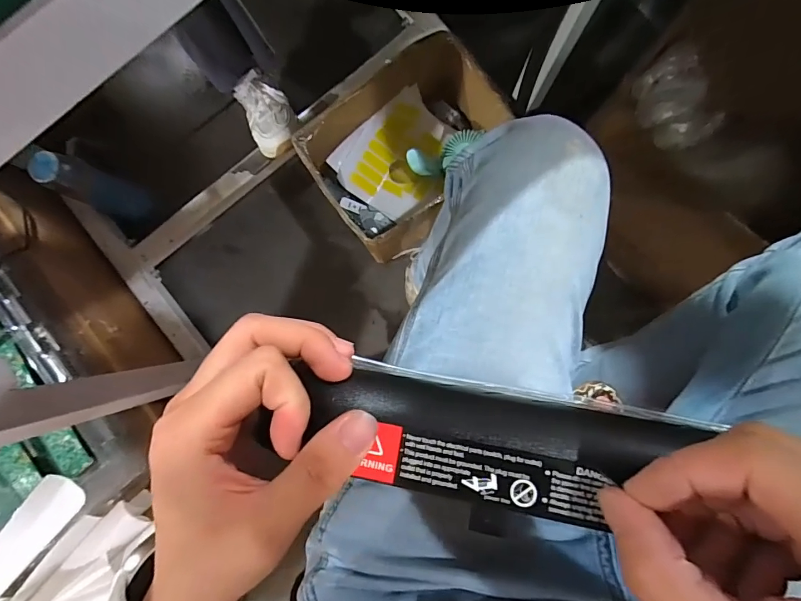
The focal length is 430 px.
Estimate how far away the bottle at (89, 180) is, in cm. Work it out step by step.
Edges: (29, 156), (150, 213)
Physical span ≈ 25.9 cm
Span in pixels = √((150 − 29)² + (213 − 156)²) = 134 px
Depth = focal length × physical span / span in pixels = 430 × 25.9 / 134 = 83.1 cm
